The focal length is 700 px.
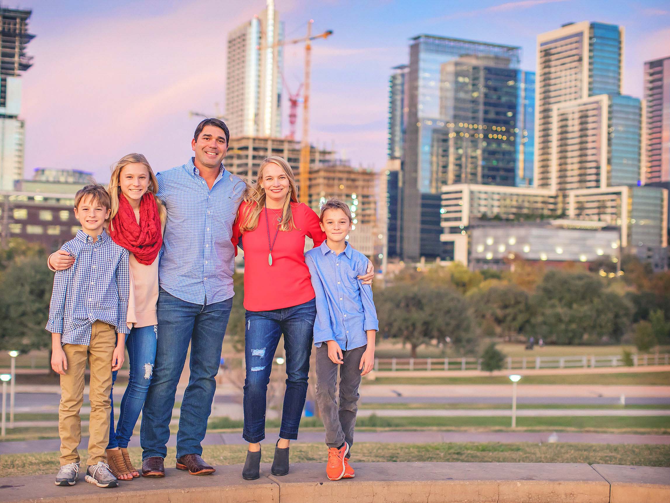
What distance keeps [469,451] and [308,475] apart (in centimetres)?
376

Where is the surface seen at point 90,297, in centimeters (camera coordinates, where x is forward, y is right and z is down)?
(411, -144, 27)

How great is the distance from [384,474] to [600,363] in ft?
152

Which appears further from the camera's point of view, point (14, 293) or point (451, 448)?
point (14, 293)

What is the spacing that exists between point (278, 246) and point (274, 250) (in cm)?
3

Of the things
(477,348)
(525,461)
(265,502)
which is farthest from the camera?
(477,348)

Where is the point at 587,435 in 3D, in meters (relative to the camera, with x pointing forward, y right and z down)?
(17.01, 6.16, 4.50)

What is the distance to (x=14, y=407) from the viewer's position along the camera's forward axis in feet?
88.3

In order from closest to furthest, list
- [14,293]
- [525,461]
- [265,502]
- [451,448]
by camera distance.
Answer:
[265,502] < [525,461] < [451,448] < [14,293]

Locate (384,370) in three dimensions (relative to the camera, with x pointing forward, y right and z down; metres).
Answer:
(42.71, 3.04, 7.26)

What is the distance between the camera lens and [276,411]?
2671cm

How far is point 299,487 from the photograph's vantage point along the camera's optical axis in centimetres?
413

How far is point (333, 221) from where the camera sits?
442cm

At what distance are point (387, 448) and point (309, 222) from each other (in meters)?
4.61

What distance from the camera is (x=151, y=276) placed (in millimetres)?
4262

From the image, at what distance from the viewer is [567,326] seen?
54721 mm

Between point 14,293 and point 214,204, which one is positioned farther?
point 14,293

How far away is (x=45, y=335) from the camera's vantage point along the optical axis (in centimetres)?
3796

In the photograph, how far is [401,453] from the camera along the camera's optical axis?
7.40m

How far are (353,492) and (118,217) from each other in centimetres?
219

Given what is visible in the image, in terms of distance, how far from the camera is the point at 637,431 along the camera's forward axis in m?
16.2

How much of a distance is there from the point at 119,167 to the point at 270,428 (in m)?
15.8

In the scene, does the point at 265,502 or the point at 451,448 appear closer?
the point at 265,502
